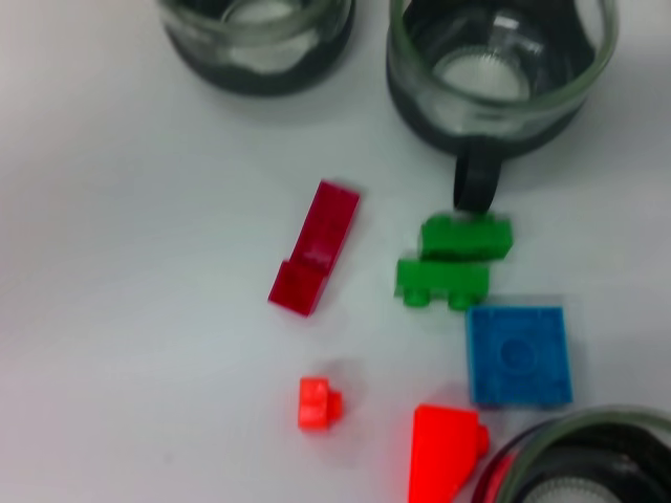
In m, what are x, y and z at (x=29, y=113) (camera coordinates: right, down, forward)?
(-0.129, -0.058, 0.265)

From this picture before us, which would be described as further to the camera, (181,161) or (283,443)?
(181,161)

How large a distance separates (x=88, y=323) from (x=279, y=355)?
7.2 cm

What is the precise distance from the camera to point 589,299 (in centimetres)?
23.7

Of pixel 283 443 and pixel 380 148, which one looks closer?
pixel 283 443

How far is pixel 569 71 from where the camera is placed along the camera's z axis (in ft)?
0.780

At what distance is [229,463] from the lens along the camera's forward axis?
22.0cm

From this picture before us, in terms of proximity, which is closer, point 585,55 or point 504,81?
point 585,55

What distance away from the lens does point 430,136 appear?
0.245m

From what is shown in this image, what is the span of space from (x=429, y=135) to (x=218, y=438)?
0.136 meters

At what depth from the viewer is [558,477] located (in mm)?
213

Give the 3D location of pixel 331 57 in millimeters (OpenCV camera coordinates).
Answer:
(-4, -78, 251)

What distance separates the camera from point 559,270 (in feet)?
0.788

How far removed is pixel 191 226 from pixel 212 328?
4.2 cm

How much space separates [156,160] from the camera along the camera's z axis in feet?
0.845

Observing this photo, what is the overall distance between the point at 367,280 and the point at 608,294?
8.9 centimetres

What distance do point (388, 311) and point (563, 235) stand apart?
0.243 feet

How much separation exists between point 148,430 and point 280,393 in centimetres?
4.7

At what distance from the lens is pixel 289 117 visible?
0.263 m

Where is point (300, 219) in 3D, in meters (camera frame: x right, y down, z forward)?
(-0.016, -0.014, 0.248)

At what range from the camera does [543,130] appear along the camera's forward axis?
0.228 metres
